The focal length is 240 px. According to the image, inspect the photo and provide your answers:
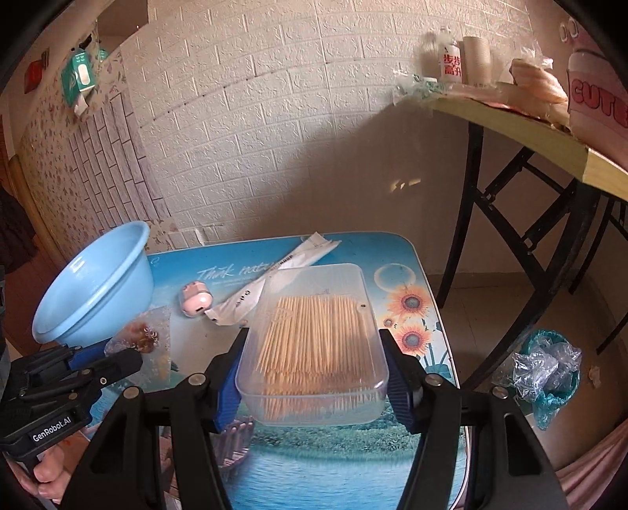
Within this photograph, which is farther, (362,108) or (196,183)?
(196,183)

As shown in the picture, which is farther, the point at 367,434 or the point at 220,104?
the point at 220,104

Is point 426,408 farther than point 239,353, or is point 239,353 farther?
point 239,353

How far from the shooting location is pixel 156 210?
834mm

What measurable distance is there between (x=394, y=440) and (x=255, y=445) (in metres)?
0.104

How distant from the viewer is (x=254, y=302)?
0.795 feet

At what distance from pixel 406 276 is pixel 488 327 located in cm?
76.7

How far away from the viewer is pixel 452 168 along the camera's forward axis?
1.962 feet

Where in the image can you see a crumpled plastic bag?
[550,369]

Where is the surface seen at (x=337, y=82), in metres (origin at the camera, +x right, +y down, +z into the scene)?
(0.060, -0.493, 0.490)

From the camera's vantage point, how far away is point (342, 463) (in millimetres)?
128

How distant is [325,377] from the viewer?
85mm

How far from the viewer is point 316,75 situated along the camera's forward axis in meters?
0.482

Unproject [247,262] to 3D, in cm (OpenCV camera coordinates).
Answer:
(-9.4, -1.0, 33.1)

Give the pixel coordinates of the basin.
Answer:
(98, 283)

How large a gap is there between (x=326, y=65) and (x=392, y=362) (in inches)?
26.80

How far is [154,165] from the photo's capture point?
694 mm

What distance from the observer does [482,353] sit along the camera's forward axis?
26.51 inches

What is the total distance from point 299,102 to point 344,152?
19.6 cm
